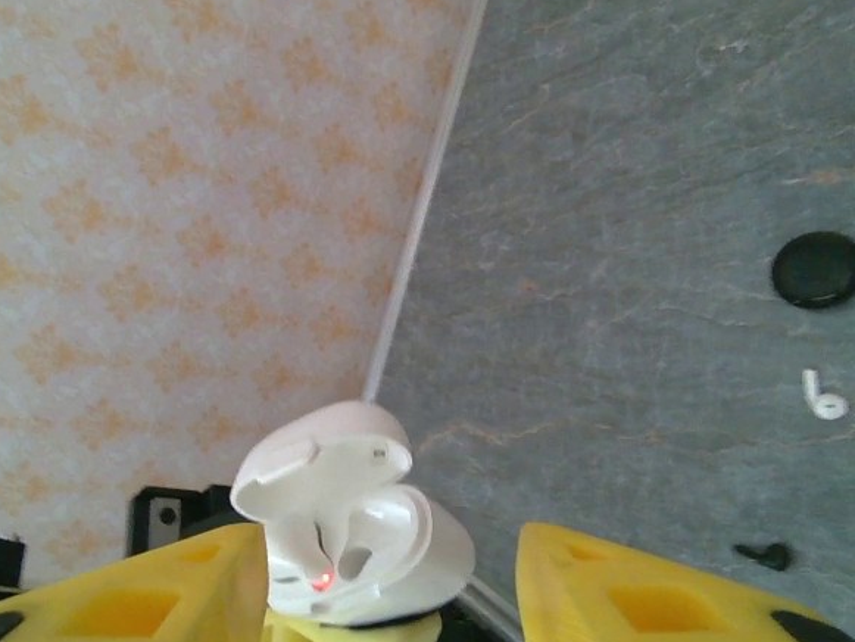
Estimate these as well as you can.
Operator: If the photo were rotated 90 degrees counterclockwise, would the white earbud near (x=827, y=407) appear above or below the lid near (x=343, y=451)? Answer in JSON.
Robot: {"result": "above"}
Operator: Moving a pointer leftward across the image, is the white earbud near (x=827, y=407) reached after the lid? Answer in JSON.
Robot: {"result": "no"}
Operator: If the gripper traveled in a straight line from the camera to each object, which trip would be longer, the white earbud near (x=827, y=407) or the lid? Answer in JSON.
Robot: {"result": "the white earbud"}
